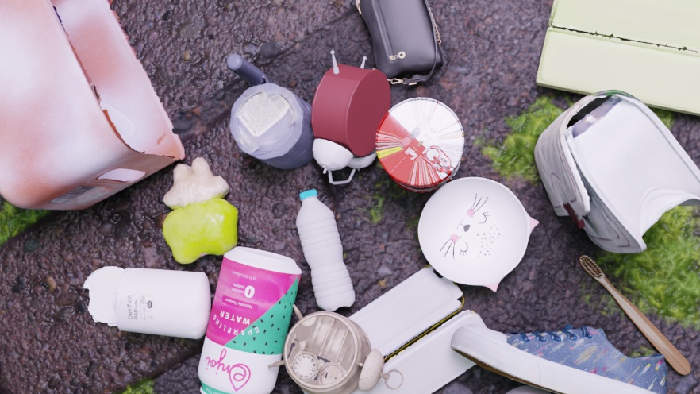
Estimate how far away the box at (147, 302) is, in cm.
84.1
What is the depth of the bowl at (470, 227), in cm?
79.0
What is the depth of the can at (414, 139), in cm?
76.4
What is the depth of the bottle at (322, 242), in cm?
82.0
